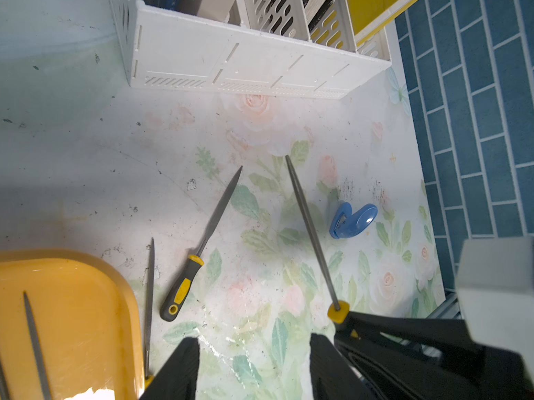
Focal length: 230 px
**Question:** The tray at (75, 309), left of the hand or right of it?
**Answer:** Pretty sure it's left.

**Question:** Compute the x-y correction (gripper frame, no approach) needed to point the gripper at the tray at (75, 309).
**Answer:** The sideways and vertical offset from the gripper's axis to the tray at (75, 309) is 14.6 centimetres to the left and 6.5 centimetres down.

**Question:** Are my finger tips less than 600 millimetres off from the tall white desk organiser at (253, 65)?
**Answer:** yes

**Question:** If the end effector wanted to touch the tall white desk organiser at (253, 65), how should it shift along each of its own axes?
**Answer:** You'd move 0.1 centimetres to the left, 10.4 centimetres up and 21.9 centimetres forward.

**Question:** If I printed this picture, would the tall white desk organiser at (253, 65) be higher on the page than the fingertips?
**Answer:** Yes.

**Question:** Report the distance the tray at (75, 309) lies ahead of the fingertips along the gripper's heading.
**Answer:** About 7.1 centimetres.

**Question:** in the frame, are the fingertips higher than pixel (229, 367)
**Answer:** Yes.

